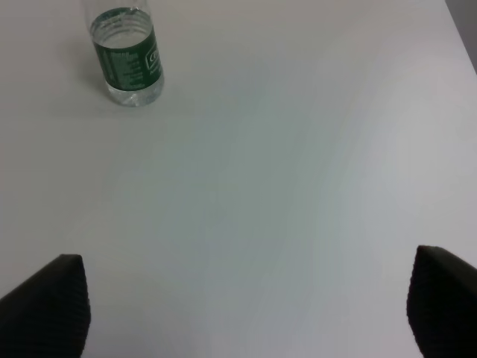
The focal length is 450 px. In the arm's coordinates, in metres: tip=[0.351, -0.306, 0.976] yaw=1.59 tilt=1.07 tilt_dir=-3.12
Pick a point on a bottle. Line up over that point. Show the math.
Bottle: pixel (127, 59)
Spot straight below the gripper: below the image
Error right in the image ~ -0.106 m
Error up in the image ~ 0.301 m
Image right, in the arm's axes = (cos(yaw), sin(yaw)) = (cos(1.59), sin(1.59)) = (-0.019, 1.000)
Image up, in the arm's axes = (-sin(yaw), cos(yaw)) = (-1.000, -0.019)
Move = error right * image right + error up * image up = -0.106 * (-0.019, 1.000) + 0.301 * (-1.000, -0.019) = (-0.299, -0.112) m
Goal = tip + move = (0.351, -0.306) + (-0.299, -0.112) = (0.052, -0.418) m
Distance to move = sqrt((-0.299)**2 + (-0.112)**2) = 0.319 m
Lined up before moving (within 0.02 m)? 0.319 >= 0.02, so no
